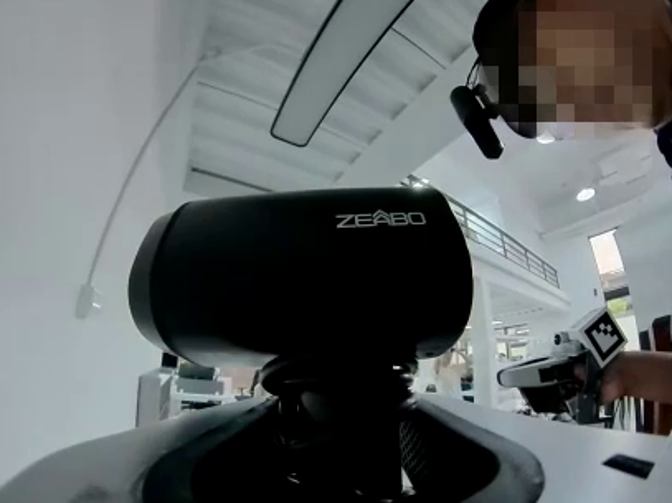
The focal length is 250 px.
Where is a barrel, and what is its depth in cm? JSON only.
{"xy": [299, 272], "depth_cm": 9.0}
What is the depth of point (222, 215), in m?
0.100
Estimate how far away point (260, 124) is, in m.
1.308
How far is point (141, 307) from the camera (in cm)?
9.5
